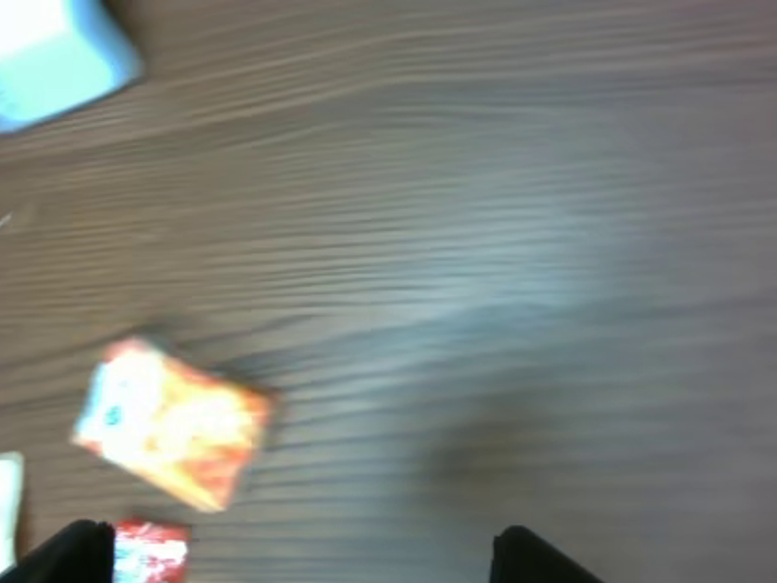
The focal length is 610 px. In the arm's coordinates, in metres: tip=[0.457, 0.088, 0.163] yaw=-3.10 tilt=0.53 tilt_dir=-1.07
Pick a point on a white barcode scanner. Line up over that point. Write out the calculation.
White barcode scanner: at (6, 62)
Where the gripper would land: (407, 432)
Error right in the picture ~ -0.173 m
Error up in the picture ~ 0.161 m
Picture right, in the arm's axes = (cos(yaw), sin(yaw)) = (cos(-3.10), sin(-3.10)) = (-0.999, -0.042)
Picture up, in the arm's axes = (-sin(yaw), cos(yaw)) = (0.042, -0.999)
Move = error right * picture right + error up * picture up = -0.173 * (-0.999, -0.042) + 0.161 * (0.042, -0.999) = (0.180, -0.154) m
Goal = tip + move = (0.457, 0.088) + (0.180, -0.154) = (0.637, -0.066) m
Distance to move = sqrt(0.180**2 + (-0.154)**2) = 0.237 m
Lined up before the move (within 0.02 m)? 0.237 >= 0.02, so no
